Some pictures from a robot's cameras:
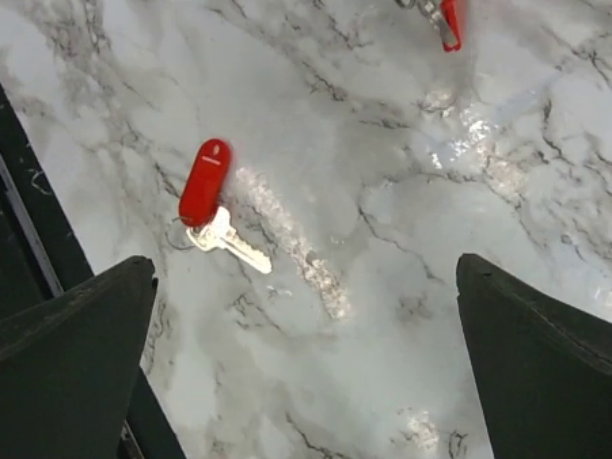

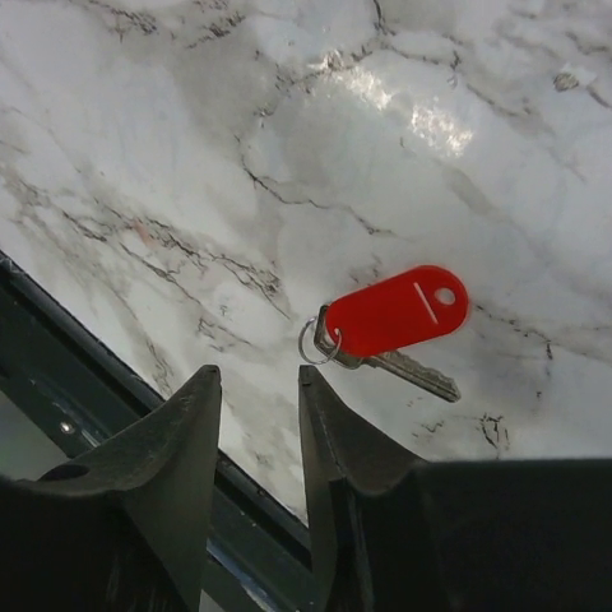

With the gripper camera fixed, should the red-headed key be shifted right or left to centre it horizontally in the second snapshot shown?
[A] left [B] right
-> A
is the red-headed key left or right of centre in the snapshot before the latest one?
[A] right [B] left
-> B
